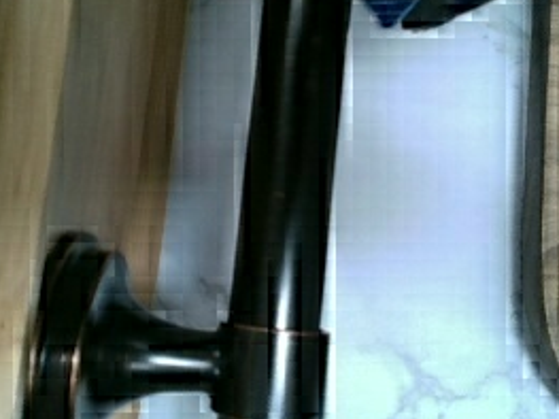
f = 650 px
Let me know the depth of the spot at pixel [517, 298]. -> I'd estimate 22.5cm.
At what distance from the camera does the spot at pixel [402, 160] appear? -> Looks like 22.9cm.
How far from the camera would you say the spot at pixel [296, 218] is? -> 12.4cm, roughly.
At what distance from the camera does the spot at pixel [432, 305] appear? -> 22.4cm from the camera.
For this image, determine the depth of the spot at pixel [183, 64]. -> 22.9cm.
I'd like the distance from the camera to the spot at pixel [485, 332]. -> Roughly 22.4cm from the viewpoint.
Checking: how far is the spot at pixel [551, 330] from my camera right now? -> Somewhere near 21.5cm.
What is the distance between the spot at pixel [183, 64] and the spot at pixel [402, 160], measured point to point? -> Looks like 8.4cm.
